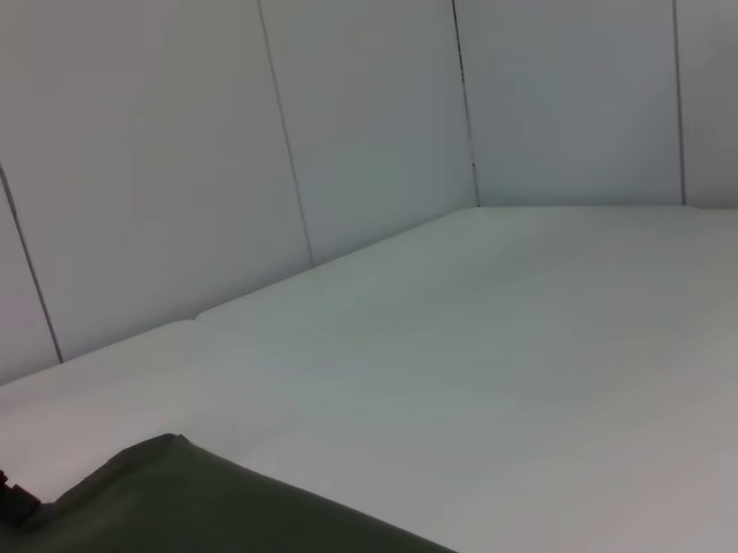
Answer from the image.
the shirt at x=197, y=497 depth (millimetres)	470
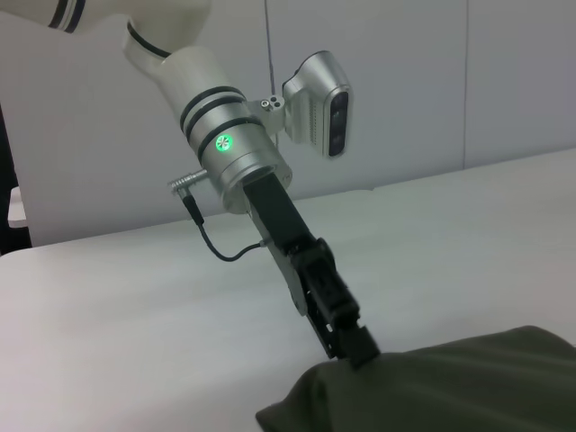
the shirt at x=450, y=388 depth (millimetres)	374
